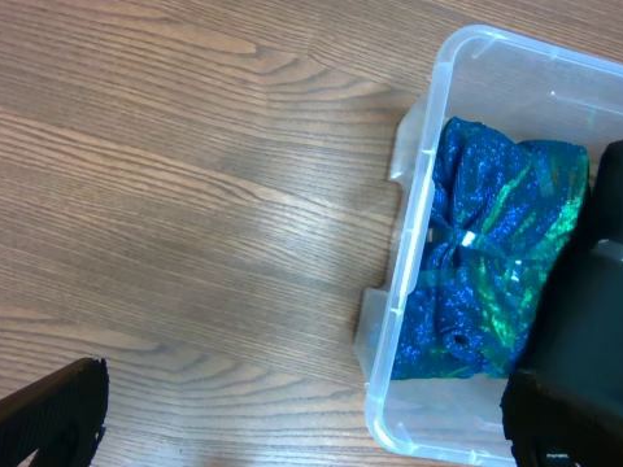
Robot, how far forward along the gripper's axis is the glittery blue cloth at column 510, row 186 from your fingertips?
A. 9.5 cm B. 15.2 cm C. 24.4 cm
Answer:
C. 24.4 cm
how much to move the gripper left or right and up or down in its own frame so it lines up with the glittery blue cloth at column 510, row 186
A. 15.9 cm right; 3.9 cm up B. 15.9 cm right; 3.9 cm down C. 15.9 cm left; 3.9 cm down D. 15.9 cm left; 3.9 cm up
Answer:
B. 15.9 cm right; 3.9 cm down
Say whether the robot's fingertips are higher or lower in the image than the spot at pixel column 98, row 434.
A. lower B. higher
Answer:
B. higher
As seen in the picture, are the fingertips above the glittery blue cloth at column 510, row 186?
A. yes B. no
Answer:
B. no
